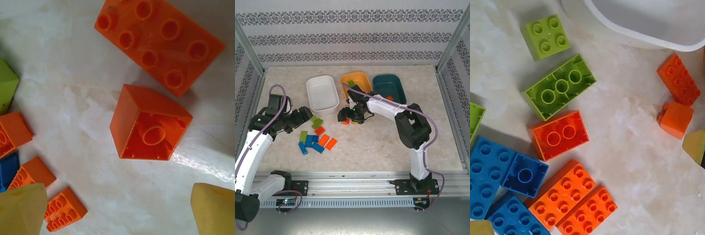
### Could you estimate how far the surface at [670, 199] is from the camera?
It's about 360 mm away.

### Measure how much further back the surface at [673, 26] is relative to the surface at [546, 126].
The surface at [673, 26] is 67 mm farther back.

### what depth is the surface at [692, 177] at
It's roughly 376 mm from the lens.

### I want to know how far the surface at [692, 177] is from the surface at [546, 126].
I'd say 219 mm.

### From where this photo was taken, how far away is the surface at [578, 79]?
About 277 mm.

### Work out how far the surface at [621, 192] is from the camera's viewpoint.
Maybe 327 mm.

